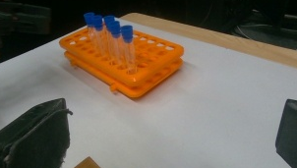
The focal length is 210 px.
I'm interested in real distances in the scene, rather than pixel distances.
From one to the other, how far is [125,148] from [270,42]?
68.77 inches

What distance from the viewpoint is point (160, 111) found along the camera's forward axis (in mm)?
317

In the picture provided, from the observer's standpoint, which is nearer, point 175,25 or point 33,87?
point 33,87

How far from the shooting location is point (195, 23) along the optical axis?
166.7cm

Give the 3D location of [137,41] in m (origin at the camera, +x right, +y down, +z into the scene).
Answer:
(-0.021, -0.079, 0.407)

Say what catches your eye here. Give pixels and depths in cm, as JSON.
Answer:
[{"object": "orange tube rack", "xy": [158, 61], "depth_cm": 33.9}]

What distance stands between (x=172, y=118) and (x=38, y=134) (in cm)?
24.8

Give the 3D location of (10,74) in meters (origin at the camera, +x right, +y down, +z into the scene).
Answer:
(-0.296, -0.019, 0.459)

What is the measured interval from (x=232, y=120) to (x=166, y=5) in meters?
1.538

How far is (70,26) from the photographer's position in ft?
3.754

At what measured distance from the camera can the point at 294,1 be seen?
72.47 inches

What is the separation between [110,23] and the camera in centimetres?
29.8

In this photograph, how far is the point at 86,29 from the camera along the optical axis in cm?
48.3

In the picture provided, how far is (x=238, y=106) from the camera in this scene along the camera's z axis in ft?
1.006

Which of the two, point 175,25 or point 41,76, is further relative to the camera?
point 175,25

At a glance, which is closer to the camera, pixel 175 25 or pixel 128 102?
pixel 128 102

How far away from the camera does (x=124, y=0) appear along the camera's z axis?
149.1cm

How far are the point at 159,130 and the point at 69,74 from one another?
0.781 feet
